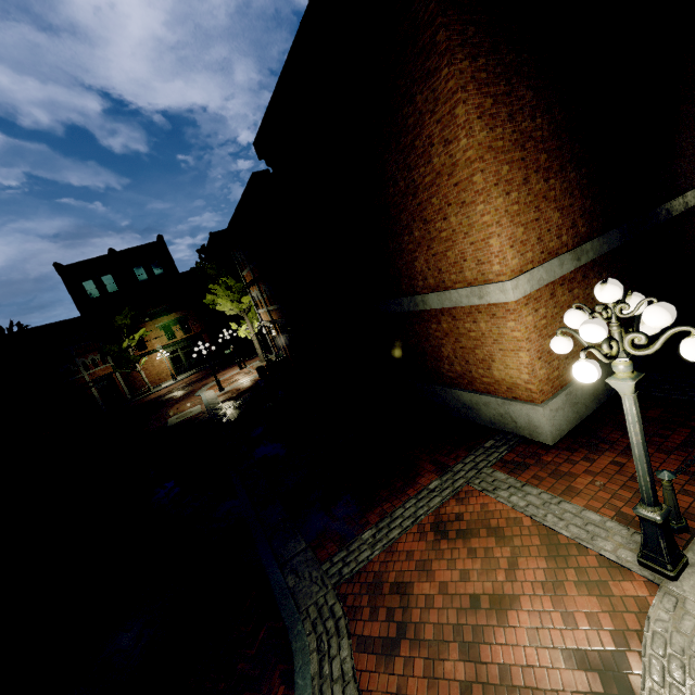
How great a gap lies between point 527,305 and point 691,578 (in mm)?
4485

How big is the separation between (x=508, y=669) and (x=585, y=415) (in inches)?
213

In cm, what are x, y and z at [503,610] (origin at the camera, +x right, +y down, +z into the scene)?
(202, 342, 451)

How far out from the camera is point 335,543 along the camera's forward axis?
6.68 m

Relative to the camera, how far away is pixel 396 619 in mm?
4891

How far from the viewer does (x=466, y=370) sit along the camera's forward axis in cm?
862

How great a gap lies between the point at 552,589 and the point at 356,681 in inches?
109

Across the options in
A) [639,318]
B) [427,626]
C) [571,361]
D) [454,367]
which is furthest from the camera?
[454,367]

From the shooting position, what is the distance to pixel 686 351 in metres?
3.16

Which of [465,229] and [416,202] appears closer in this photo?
[465,229]

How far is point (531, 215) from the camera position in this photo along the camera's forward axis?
6.76 metres

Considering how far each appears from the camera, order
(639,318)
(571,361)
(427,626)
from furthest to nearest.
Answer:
(571,361)
(427,626)
(639,318)

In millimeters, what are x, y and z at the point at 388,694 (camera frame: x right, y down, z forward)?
(489, 4165, 4172)

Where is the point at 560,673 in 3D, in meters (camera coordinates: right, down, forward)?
(2.32, 3.55, 3.78)

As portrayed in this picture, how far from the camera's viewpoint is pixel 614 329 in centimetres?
367

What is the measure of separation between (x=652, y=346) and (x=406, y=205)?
19.3 feet

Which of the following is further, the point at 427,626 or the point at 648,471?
the point at 427,626

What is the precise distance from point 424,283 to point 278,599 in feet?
23.5

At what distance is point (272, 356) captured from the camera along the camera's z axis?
3036 centimetres

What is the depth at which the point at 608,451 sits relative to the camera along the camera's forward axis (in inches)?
254

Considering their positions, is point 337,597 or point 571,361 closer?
point 337,597

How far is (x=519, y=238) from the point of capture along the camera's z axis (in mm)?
6637

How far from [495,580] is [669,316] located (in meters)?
4.05
